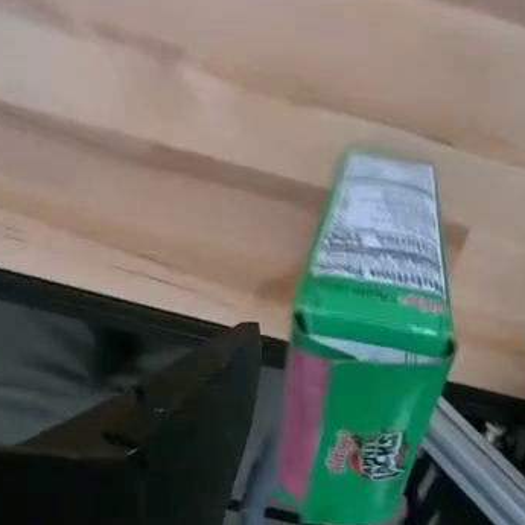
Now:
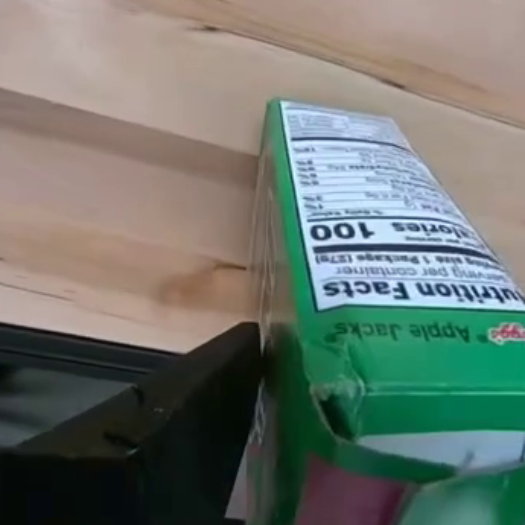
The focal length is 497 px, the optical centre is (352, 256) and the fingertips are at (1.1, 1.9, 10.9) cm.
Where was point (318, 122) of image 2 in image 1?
[370, 169]
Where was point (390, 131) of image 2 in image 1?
[421, 176]
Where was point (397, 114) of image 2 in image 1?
[443, 163]
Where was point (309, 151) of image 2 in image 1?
[352, 188]
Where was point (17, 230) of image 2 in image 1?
[167, 240]
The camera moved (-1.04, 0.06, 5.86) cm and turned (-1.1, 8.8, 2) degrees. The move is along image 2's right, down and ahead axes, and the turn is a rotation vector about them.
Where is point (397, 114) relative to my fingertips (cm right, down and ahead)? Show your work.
Same point in image 1: (443, 163)
Lens distortion: small
With the camera's turn undone = (443, 163) rotated by (1.1, -8.8, -2) degrees = (362, 153)
Disparity in y = 153 - 114 = 39 px
Pixels from centre = 153 - 256 = -103 px
Depth = (focal length × move down - pixels from centre × move ahead) / disparity = (497 × 0.06 - (-103) × 5.86) / 39 = (29.82 - (-603.58)) / 39 = 633.4 / 39 = 16.2 cm
Right of the camera = (x - centre x) × depth / focal length = (397 - 352) × 16.2 / 497 = 1.5 cm
Down from the camera = (y - centre y) × depth / focal length = (114 - 256) × 16.2 / 497 = -4.6 cm
Offset = (right, down, depth) - fingertips = (1.5, -4.6, 16.2) - (1.1, 1.9, 10.9) = (0.4, -6.5, 5.3) cm
Is that point where the fingertips would close? no
